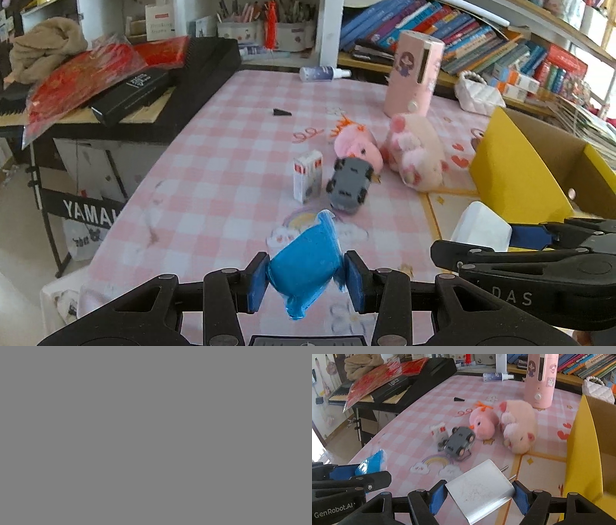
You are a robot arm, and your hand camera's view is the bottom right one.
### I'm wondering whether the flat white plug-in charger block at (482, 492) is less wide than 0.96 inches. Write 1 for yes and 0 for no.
0

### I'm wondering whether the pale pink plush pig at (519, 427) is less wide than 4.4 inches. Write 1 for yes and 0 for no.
1

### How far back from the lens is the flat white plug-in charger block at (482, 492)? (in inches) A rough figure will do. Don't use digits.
Five inches.

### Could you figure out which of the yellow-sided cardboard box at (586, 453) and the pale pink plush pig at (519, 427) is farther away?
The pale pink plush pig.

